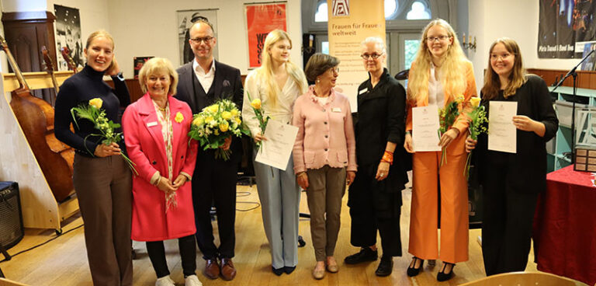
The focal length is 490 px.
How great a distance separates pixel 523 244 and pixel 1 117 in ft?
13.7

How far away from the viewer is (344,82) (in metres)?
5.62

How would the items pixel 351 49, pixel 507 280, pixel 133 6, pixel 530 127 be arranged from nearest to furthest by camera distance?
pixel 507 280
pixel 530 127
pixel 351 49
pixel 133 6

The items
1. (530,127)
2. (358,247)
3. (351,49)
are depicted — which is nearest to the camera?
(530,127)

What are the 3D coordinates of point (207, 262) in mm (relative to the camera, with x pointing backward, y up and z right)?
(-3418, -834, -633)

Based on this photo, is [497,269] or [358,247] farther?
[358,247]

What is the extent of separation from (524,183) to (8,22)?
5419 millimetres

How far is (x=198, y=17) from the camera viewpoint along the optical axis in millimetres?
7332

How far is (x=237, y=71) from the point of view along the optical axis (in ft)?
10.9

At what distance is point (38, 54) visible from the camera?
18.1ft

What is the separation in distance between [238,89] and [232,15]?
4286 mm

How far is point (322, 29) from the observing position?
9266 millimetres

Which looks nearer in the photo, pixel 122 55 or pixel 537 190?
pixel 537 190

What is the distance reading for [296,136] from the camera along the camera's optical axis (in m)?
3.01

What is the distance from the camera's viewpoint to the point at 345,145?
3.16 metres

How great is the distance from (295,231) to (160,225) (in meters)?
0.91

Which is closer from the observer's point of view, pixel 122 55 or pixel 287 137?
pixel 287 137

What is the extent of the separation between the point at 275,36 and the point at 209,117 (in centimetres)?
67

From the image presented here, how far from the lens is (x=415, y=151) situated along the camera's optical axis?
10.1ft

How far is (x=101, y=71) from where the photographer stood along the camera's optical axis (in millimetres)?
2787

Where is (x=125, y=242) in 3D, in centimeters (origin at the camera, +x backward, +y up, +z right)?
(-295, -60, -104)

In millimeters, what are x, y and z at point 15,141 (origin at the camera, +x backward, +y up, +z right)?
(-4254, 17, -2464)

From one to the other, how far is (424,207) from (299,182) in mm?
822
